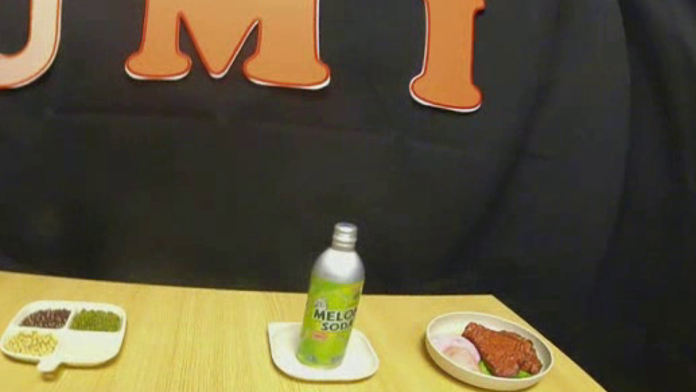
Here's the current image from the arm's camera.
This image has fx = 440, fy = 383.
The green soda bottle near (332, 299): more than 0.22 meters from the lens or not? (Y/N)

Y

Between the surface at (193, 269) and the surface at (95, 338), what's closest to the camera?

the surface at (95, 338)

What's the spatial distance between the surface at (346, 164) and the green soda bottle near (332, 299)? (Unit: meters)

0.38 meters

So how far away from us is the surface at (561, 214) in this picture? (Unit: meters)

0.93 meters

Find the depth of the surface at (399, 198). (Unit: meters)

0.84 meters

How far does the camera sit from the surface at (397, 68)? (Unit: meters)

0.78 meters

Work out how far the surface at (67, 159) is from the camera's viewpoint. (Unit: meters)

0.68 meters

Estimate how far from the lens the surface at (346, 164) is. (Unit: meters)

0.80 meters

